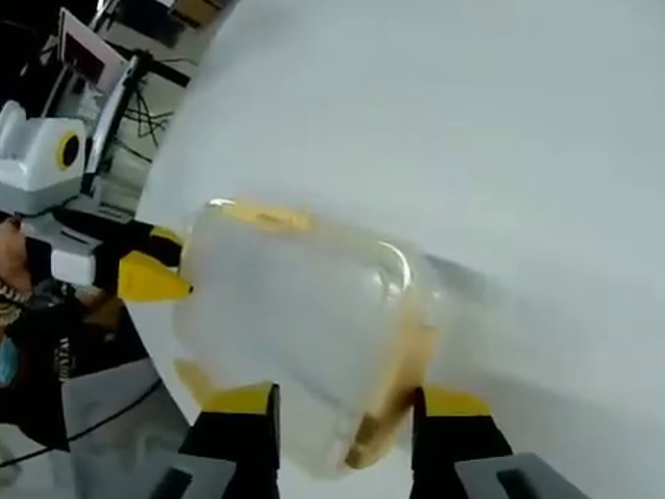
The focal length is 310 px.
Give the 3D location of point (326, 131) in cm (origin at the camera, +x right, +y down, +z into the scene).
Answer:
(-0.5, -10.0, 24.9)

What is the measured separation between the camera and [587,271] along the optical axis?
116 mm

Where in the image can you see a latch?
[399,378]

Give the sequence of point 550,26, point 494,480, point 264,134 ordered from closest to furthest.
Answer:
1. point 494,480
2. point 550,26
3. point 264,134

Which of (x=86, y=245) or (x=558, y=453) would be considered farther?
(x=86, y=245)

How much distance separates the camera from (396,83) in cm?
21.3

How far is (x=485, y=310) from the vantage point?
0.148m

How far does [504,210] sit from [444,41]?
0.150 meters

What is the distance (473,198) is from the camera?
6.42 inches

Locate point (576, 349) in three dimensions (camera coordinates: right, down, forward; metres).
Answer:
(0.121, 0.050, 0.112)

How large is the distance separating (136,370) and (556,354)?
0.534 metres

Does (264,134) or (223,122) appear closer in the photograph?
(264,134)

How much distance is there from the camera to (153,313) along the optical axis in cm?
42.0

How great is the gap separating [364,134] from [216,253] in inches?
5.46

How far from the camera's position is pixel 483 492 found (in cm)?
4.3

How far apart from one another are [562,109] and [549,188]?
0.180 ft

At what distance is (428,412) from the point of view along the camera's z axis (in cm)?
8.4

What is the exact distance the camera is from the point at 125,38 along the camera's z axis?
325.4cm
